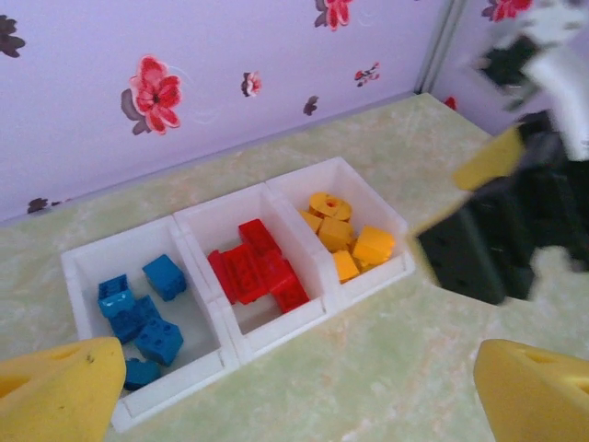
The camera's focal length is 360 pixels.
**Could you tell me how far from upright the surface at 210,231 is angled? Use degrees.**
2

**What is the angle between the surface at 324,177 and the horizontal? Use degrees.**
86

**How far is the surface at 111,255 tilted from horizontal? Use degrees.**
88

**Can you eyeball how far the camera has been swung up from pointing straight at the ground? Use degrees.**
41

